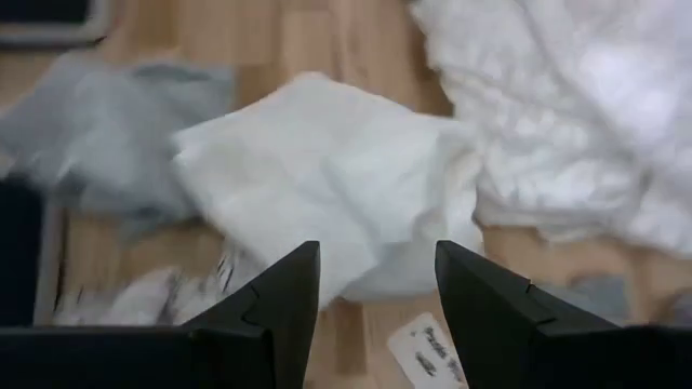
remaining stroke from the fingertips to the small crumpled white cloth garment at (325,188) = 0.115 meters.
